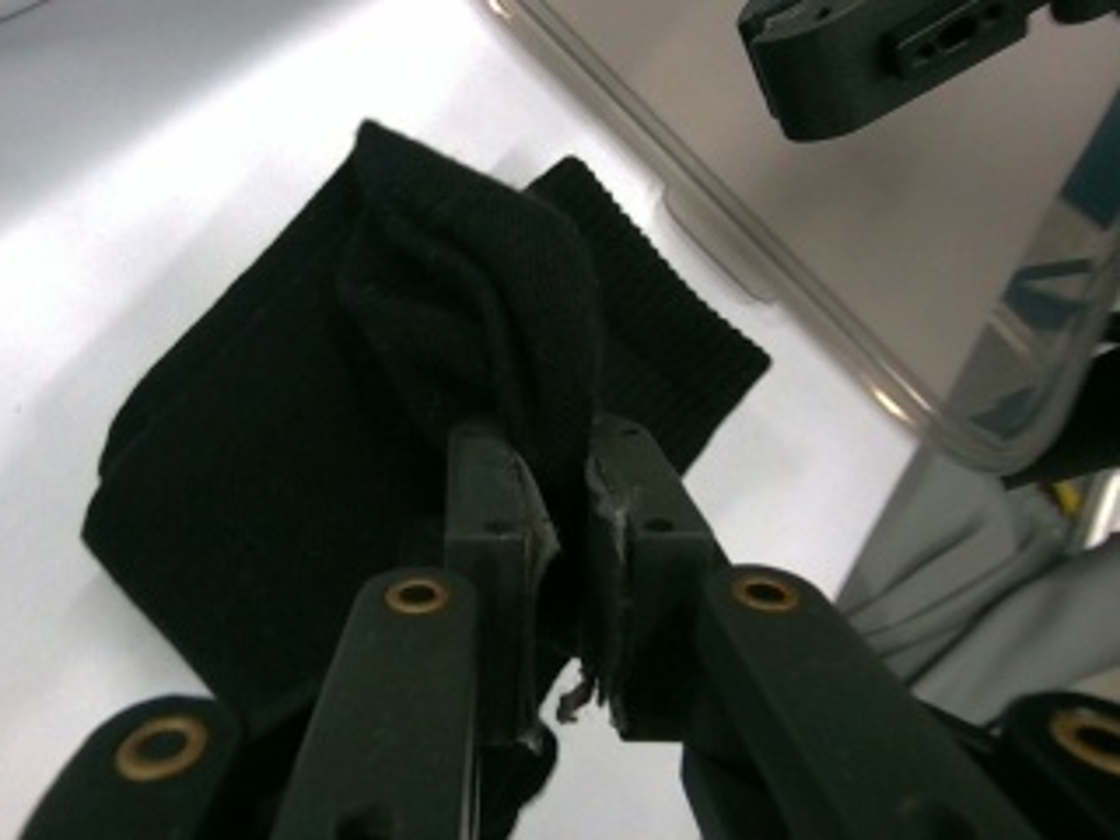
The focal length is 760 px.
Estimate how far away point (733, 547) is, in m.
0.193
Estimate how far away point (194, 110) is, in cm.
16.6
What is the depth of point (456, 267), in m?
0.099
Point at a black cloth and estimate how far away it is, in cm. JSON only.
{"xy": [453, 299], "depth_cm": 10.1}
